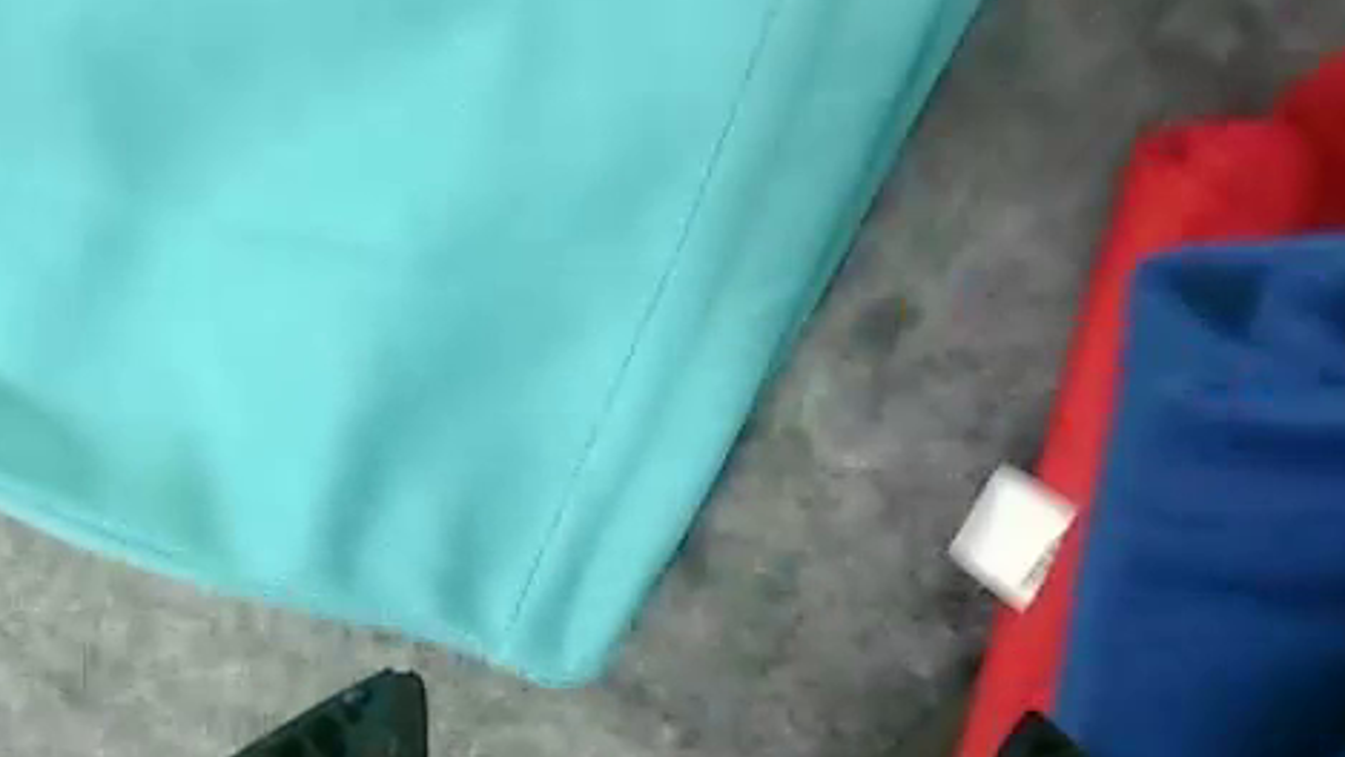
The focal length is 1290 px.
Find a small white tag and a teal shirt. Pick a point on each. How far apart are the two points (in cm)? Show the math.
Small white tag: pixel (1002, 534), depth ≈ 18.2 cm
Teal shirt: pixel (210, 159), depth ≈ 16.5 cm
Difference across the image ≈ 11.8 cm
Depth difference = 18.2 − 16.5 = 1.7 cm
Total distance = √(difference across the image² + depth difference²) = √(11.8² + 1.7²) = 11.9 cm
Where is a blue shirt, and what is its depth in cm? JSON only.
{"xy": [1271, 563], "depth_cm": 11.0}
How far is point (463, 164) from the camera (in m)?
0.16
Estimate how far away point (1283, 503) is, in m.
0.11
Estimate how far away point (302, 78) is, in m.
0.16
